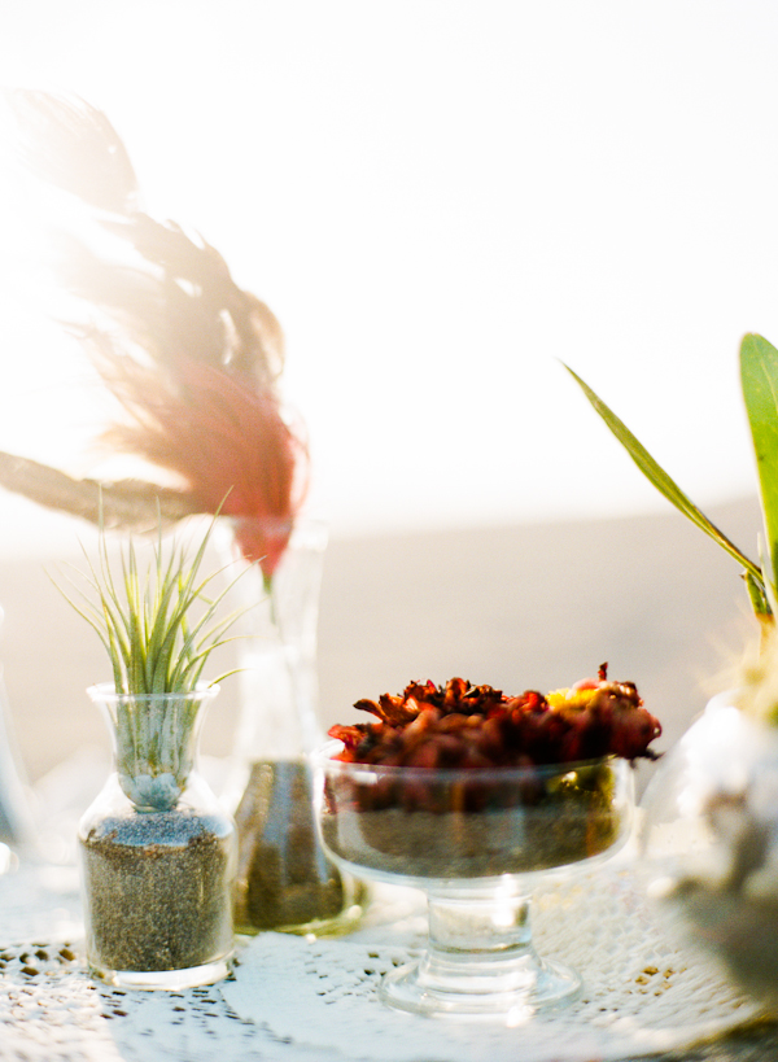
The glass vase near (283, 737) and the glass pedestal bowl differ in depth, and the closer of them is the glass pedestal bowl.
Seen from the camera, the spot at (52, 224) lies at a depth of 0.69 m.
The straight-line distance between the small glass jar near (156, 849) and the glass vase near (283, 737) is 0.09 m.
Relative to the camera, the small glass jar sits at a depth of 0.56 m.
The spot at (345, 913) has a depth from the camera of 0.64 m.
Between the glass pedestal bowl near (472, 866) and the air plant near (153, 660), the distance is 0.15 m.
The camera sees the spot at (276, 818) at a depth of 0.63 m.
The distance between the lens and the air plant near (153, 660) is 0.58 m.
